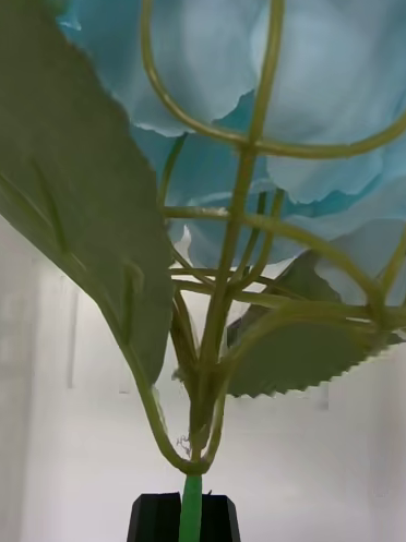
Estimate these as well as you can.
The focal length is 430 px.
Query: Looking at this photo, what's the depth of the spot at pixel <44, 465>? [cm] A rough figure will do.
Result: Depth: 27 cm.
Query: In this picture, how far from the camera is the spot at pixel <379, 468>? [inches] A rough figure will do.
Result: Looks like 10 in.
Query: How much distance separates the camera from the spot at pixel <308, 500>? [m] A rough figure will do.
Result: The spot at pixel <308, 500> sits about 0.24 m away.
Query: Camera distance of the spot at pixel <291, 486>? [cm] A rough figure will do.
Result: Estimated at 25 cm.
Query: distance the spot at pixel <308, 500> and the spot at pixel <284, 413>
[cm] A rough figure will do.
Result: I'd say 5 cm.
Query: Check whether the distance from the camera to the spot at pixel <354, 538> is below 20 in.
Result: Yes
